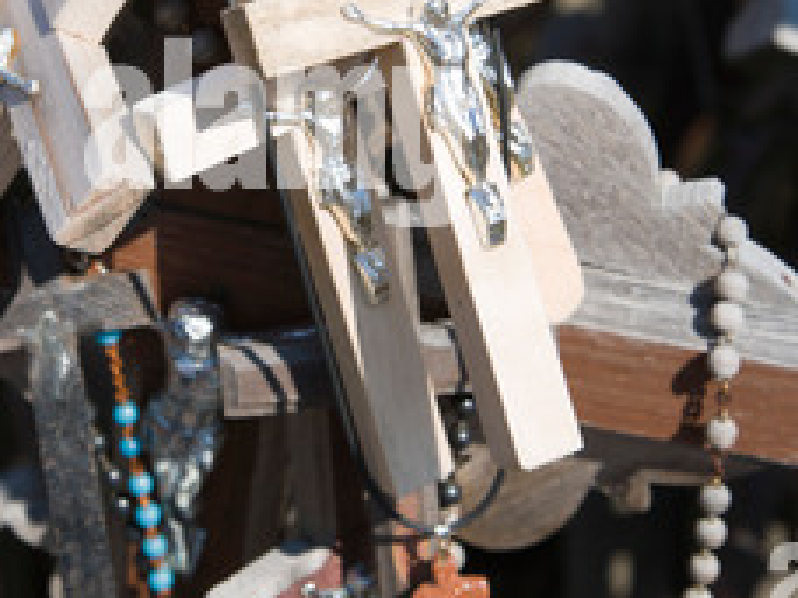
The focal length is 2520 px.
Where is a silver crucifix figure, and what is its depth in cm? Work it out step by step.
Location: (456, 96)
Edges: (428, 1), (498, 243)
Size in the image = sqrt((498 - 428)^2 + (243 - 1)^2) = 252 px
Physical size ≈ 6.6 cm
Depth = focal length * physical size / size in the image = 2520 * 6.6 / 252 = 66.0 cm
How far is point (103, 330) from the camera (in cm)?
73.6
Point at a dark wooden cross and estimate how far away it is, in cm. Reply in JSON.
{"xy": [61, 410], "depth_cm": 74.3}
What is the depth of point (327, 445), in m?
0.765
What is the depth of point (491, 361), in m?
0.661
